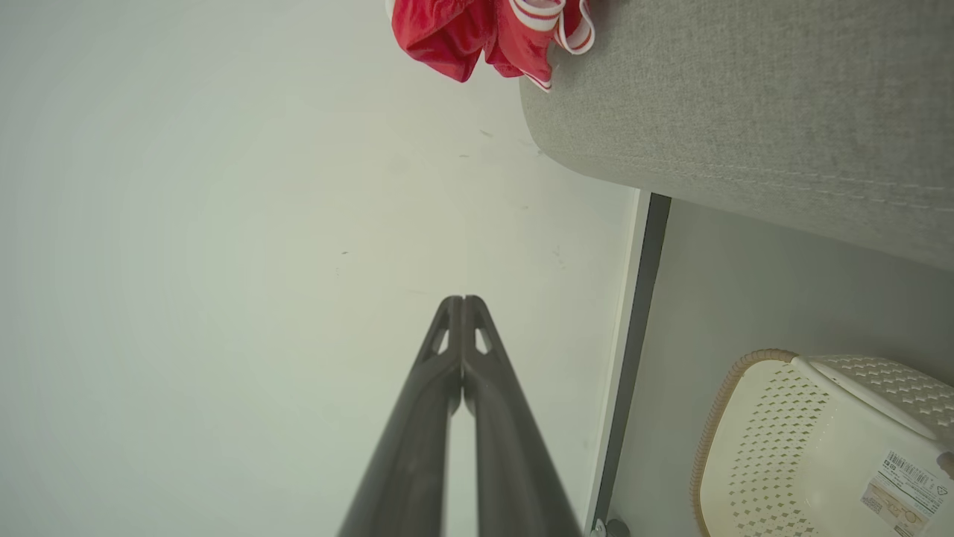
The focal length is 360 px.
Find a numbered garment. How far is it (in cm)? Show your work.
Position in the image: (475, 24)
Opposite edges: (400, 45), (591, 45)
Size in pixels = 591 − 400 = 191 px
Actual size ≈ 11.5 cm
Depth = focal length × actual size / size in pixels = 360 × 11.5 / 191 = 21.7 cm
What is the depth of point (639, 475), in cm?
81.2
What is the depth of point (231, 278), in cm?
60.8
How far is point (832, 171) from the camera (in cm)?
12.4
